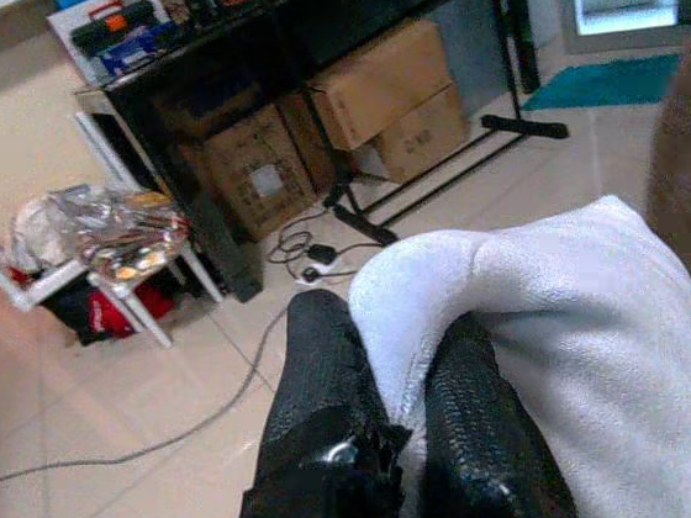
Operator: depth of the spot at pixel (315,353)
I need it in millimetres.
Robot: about 68 millimetres
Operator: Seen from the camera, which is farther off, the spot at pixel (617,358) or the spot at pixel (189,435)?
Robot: the spot at pixel (189,435)
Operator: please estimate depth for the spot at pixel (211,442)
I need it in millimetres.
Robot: about 1069 millimetres
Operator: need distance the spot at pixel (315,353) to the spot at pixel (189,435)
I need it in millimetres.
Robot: about 1161 millimetres
